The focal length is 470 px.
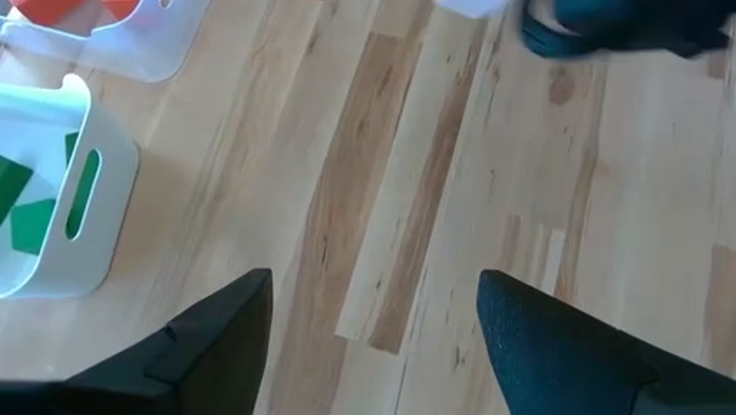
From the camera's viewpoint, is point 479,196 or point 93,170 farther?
point 479,196

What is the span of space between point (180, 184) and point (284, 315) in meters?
0.13

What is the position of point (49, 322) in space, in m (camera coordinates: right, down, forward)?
(-0.225, 0.081, 0.312)

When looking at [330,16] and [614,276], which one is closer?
[614,276]

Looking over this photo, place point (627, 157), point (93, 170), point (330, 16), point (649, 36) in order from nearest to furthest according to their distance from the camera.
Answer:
point (649, 36), point (93, 170), point (627, 157), point (330, 16)

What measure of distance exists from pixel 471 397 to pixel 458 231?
10.8 centimetres

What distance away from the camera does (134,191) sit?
0.34m

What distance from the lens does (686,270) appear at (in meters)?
0.32

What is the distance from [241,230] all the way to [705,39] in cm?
27.4

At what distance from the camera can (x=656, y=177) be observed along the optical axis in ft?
1.10

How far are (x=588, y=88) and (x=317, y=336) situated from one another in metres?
0.27

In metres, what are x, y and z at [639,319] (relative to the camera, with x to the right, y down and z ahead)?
(0.177, 0.073, 0.312)

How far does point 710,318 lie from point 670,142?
0.12 meters

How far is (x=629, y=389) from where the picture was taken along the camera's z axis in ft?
0.21

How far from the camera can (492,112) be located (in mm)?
352

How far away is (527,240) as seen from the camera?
1.068 feet

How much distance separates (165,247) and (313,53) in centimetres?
18.6

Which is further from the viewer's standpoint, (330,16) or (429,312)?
(330,16)

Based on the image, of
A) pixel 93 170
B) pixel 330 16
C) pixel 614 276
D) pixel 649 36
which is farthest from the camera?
pixel 330 16

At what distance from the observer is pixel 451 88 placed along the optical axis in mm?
357

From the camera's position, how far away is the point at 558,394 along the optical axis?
0.257 ft

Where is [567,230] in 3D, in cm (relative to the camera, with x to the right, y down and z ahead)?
(13.7, 1.6, 32.7)

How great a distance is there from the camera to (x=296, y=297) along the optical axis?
0.32m
